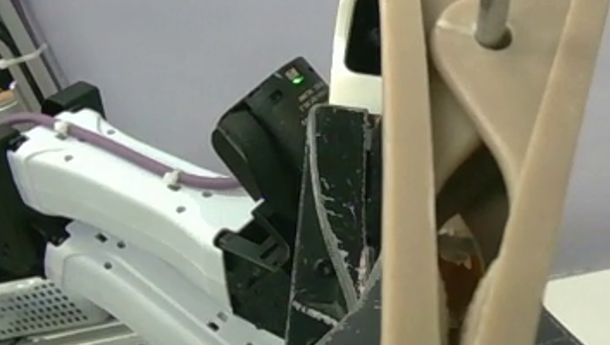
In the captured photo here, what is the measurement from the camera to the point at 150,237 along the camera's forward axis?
0.49 meters

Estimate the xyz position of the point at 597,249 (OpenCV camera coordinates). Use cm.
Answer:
(33.6, 8.9, 81.4)

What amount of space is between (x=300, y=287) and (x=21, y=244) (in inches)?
13.50

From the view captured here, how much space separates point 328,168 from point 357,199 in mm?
17

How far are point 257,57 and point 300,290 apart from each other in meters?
0.51

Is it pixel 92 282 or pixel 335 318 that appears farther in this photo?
pixel 92 282

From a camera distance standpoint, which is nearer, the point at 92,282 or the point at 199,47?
the point at 92,282

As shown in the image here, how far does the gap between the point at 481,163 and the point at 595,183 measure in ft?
2.44

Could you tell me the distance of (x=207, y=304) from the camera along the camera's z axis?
0.54 metres

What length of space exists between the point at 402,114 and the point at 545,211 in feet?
0.07

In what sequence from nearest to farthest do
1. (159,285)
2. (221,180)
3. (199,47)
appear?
(221,180) < (159,285) < (199,47)

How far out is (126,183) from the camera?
0.49 m

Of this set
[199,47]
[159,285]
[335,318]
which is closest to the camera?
[335,318]

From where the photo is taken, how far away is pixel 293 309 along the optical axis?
28.9 centimetres

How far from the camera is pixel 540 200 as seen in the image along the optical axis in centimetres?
7.8

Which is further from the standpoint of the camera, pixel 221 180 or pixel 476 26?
pixel 221 180

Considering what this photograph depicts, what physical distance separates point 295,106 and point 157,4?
43.2 cm

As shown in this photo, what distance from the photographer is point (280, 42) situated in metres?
0.76

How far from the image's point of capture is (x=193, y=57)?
0.78 m

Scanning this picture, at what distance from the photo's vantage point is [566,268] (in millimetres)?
830

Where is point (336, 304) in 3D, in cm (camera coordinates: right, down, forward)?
(1.3, 4.9, 27.9)

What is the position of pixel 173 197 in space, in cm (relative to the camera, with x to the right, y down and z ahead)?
(-7.6, 1.5, 47.7)

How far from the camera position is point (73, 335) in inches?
39.25
